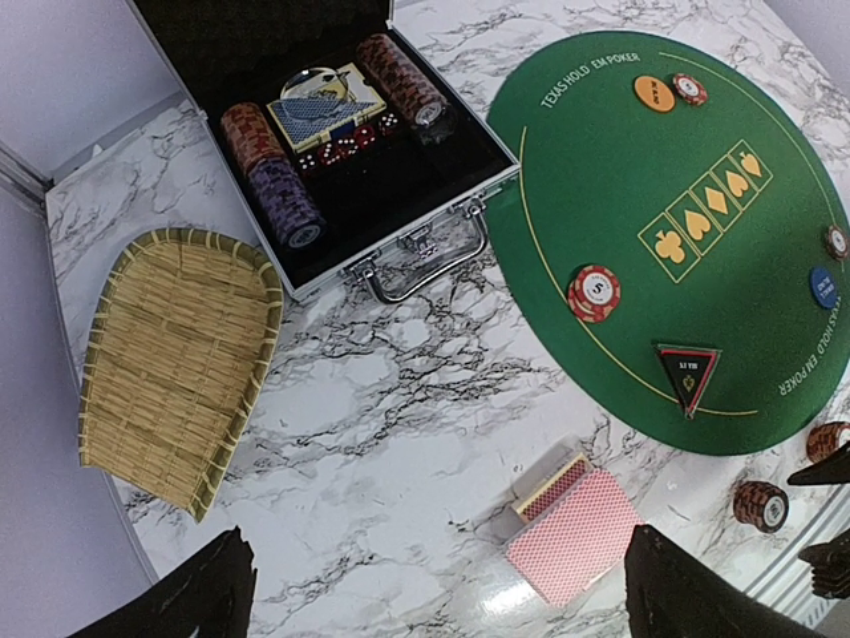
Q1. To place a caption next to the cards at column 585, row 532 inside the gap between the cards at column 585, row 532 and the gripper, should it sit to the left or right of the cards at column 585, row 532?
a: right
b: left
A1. b

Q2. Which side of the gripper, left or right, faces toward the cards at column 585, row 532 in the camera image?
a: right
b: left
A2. a

